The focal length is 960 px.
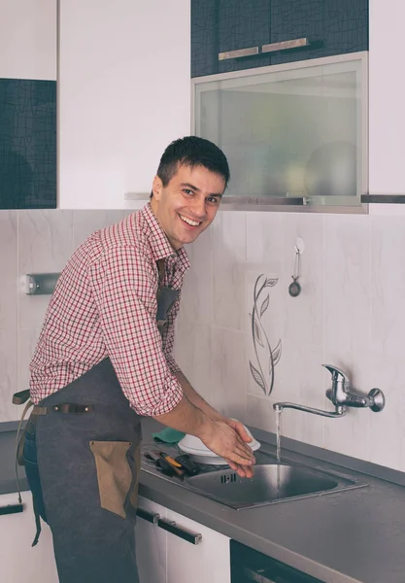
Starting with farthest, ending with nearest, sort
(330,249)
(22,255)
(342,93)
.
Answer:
(22,255)
(330,249)
(342,93)

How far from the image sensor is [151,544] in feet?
8.46

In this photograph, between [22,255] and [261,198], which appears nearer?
[261,198]

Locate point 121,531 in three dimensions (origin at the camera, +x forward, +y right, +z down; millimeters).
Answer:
(2420, -202, 601)

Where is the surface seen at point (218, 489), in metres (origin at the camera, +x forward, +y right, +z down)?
(2.68, 0.04, 0.55)

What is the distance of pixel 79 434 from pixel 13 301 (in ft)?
3.20

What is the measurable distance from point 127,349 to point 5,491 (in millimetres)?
780

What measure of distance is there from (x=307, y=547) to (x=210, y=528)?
0.31m

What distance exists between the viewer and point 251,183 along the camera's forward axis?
261cm

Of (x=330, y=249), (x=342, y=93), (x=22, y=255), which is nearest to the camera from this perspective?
(x=342, y=93)

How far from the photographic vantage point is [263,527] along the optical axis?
2.19 m

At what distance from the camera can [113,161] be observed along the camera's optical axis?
2.86 m

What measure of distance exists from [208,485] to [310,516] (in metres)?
0.47

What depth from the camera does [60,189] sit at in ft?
9.41

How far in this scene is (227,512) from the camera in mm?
2293

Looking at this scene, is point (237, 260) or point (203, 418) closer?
point (203, 418)

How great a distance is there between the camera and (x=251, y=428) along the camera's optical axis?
3064mm

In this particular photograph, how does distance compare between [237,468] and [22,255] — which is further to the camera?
[22,255]

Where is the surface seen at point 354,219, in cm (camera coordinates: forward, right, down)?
(257, 40, -19)

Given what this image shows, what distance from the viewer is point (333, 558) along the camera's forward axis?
200 cm

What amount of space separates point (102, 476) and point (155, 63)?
1193 mm

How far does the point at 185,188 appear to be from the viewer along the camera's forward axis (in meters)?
2.33

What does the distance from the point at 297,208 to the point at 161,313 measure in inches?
17.7
